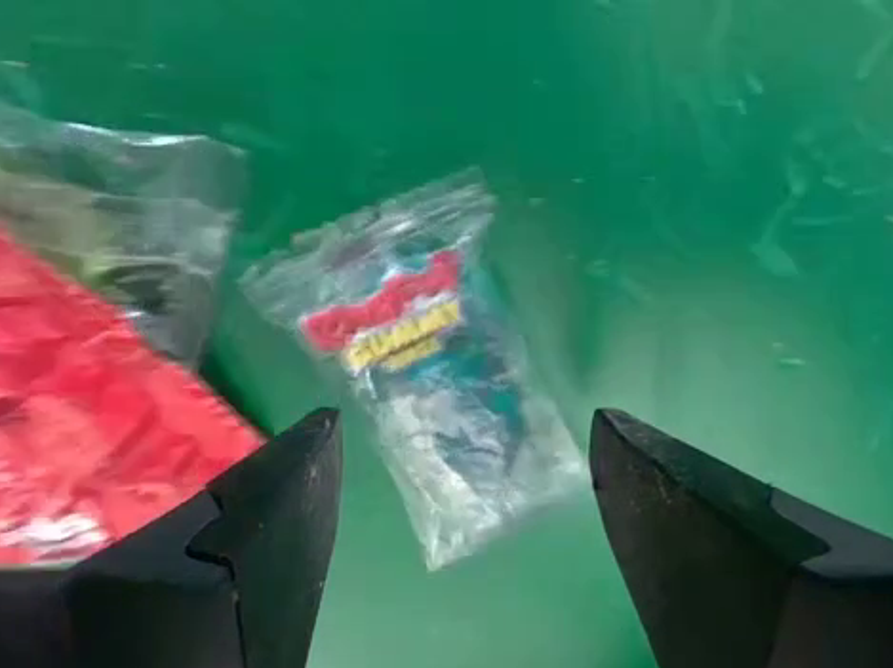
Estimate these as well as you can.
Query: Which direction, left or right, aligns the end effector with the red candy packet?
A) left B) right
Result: A) left
